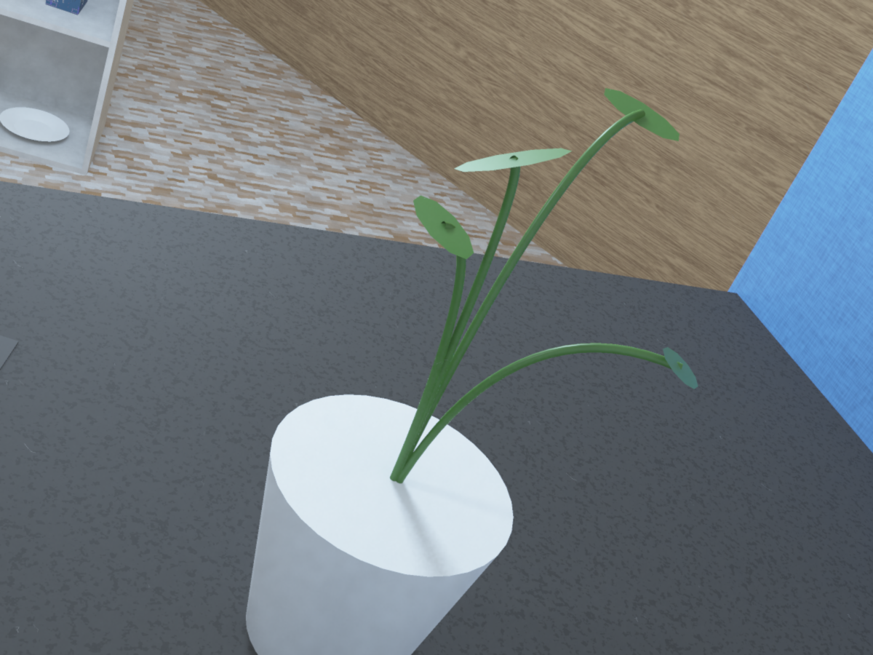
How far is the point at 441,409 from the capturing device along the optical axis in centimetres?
78.5

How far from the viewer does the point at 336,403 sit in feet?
1.85

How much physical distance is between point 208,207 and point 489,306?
7.215ft

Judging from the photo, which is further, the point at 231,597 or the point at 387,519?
the point at 231,597

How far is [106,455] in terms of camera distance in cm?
63.3

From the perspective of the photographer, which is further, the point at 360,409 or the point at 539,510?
the point at 539,510

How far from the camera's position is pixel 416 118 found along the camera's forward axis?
10.562ft

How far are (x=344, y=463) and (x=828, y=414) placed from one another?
0.60m

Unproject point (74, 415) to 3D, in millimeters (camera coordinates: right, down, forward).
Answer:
(-206, 50, 650)

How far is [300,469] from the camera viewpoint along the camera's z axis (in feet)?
1.69

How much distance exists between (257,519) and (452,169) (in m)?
2.61

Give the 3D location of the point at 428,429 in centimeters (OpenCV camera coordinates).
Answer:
(-0.4, 5.1, 57.5)

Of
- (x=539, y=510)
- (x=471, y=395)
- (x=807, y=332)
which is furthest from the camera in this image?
(x=807, y=332)

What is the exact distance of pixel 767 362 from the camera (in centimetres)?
102.8

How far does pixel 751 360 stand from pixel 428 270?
0.31 m

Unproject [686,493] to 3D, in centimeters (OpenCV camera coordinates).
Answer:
(17.7, 11.8, 81.0)

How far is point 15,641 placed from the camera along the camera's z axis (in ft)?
1.70

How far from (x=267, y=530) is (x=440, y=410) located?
0.903 feet

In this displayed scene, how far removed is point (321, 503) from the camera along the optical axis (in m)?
0.50

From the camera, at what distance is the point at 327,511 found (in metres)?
0.50

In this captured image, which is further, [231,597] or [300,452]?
[231,597]

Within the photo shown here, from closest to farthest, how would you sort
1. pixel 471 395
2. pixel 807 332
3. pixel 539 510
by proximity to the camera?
pixel 471 395
pixel 539 510
pixel 807 332

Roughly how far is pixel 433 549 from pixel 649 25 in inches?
95.78
